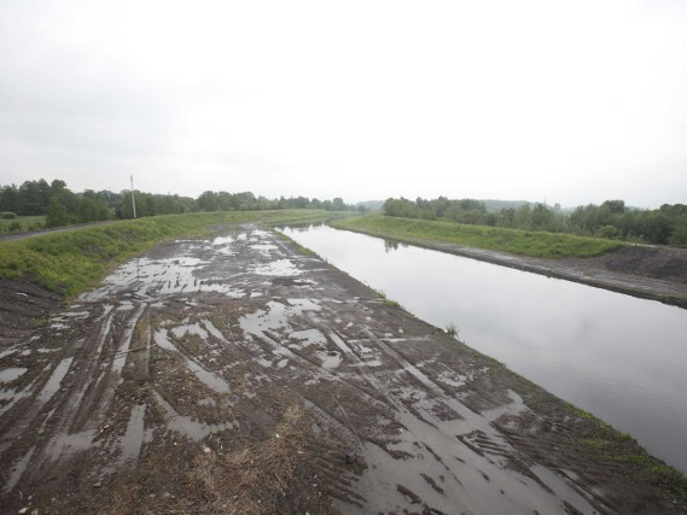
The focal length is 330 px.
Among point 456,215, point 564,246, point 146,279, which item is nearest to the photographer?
point 146,279

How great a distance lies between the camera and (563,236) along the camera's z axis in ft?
88.8

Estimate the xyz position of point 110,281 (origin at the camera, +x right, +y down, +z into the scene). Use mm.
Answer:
(-11890, 1248, 17711)

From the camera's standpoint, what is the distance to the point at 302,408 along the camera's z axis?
7.04m

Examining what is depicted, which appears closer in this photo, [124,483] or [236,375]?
[124,483]

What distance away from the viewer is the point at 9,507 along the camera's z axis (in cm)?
475

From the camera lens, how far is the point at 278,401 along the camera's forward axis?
731 centimetres

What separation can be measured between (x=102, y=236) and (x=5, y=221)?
30561mm

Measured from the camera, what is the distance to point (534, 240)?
1134 inches

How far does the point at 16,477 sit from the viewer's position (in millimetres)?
5252

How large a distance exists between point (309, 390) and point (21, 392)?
6195mm

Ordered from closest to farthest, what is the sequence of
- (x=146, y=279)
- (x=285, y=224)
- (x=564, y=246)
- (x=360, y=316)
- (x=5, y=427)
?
(x=5, y=427) → (x=360, y=316) → (x=146, y=279) → (x=564, y=246) → (x=285, y=224)

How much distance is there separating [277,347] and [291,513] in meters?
5.61

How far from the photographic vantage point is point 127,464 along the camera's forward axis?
549 cm

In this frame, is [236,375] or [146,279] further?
[146,279]

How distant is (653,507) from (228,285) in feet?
54.3

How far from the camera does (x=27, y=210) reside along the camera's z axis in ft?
198

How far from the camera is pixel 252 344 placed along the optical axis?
10.2m

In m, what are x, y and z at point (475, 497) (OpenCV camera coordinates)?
(1.96, 3.56, 4.84)

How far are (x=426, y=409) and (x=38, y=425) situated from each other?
7455 mm

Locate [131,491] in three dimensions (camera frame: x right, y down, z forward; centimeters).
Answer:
(-304, 338, 496)

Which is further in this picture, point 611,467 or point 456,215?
point 456,215

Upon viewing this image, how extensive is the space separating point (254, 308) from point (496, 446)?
33.1 ft
